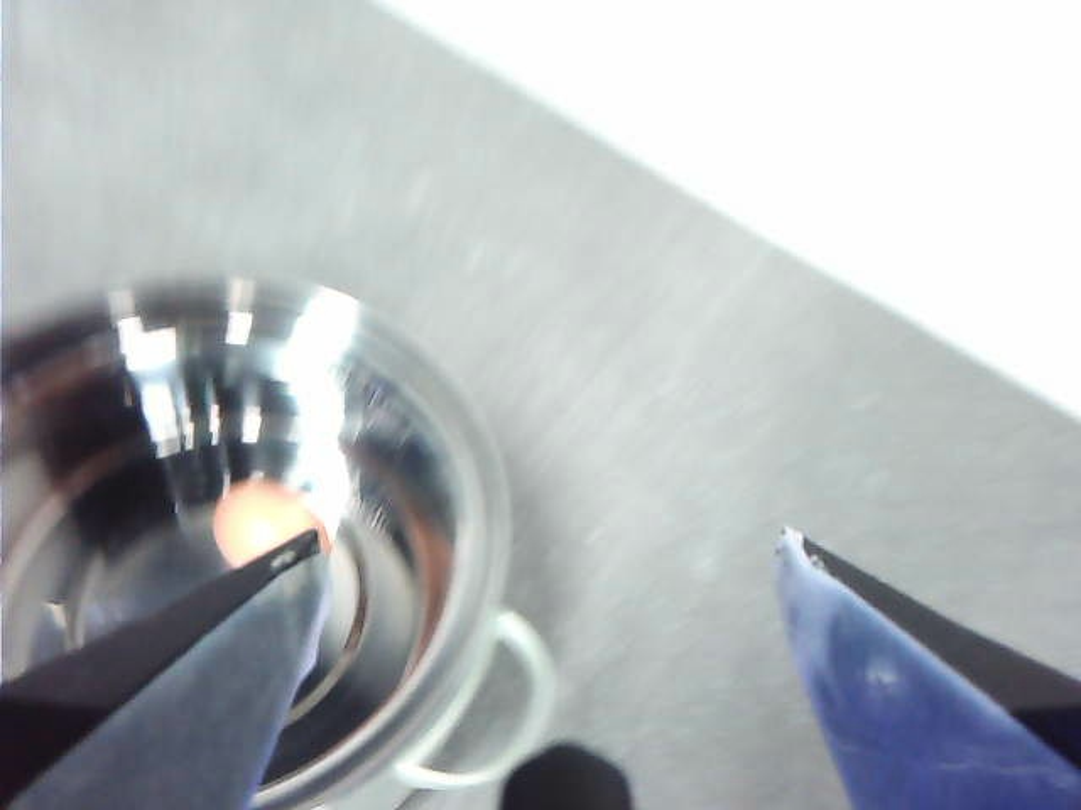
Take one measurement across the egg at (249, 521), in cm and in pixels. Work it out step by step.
Real span ≈ 5.0 cm
Endpoints: (214, 529), (311, 509)
Span in the image = √((311 − 214)² + (529 − 509)²) = 99 px
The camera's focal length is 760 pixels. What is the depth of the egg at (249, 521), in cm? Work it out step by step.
Distance from the camera = focal length × real span ÷ span in the image = 760 × 5.0 ÷ 99 = 38.4 cm
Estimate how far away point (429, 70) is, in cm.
69.8
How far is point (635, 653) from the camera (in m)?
0.443
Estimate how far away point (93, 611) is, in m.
0.354
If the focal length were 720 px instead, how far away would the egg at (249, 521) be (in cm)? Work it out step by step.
Distance from the camera = focal length × real span ÷ span in the image = 720 × 5.0 ÷ 99 = 36.4 cm
